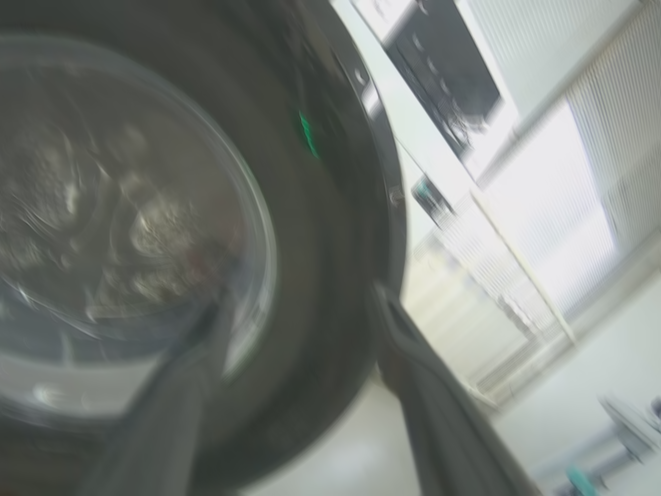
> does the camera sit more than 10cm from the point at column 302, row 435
Yep.
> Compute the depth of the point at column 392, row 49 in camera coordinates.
29.2cm.
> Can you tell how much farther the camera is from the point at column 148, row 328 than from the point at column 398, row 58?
6.1cm.
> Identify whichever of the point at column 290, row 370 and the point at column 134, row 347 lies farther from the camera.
The point at column 134, row 347.
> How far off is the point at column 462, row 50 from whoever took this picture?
32.6cm.
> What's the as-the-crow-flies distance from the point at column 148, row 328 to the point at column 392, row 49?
37.3cm.
